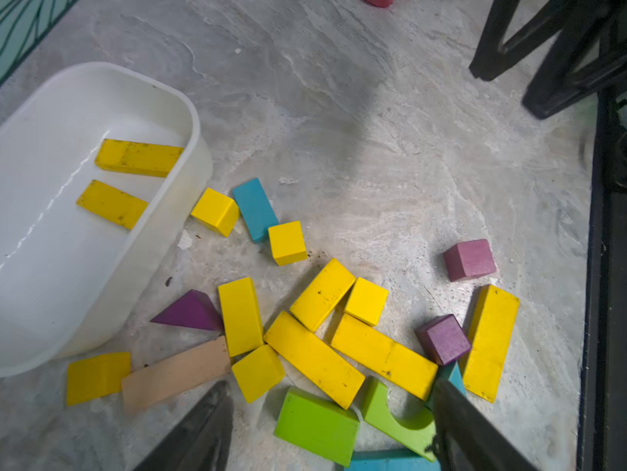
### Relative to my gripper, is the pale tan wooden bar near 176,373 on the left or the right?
Left.

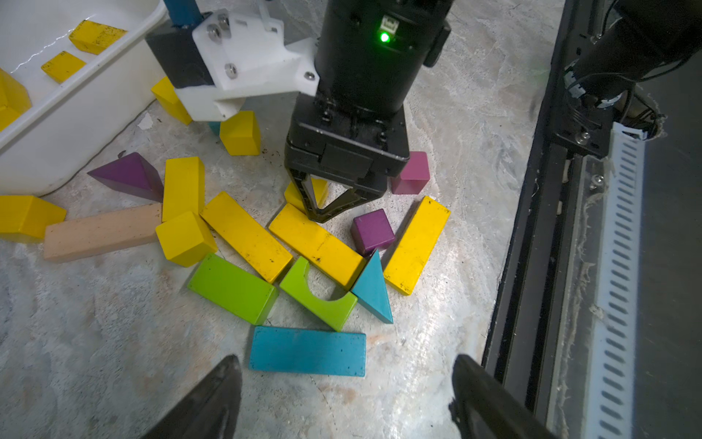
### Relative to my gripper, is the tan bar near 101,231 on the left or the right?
Left.

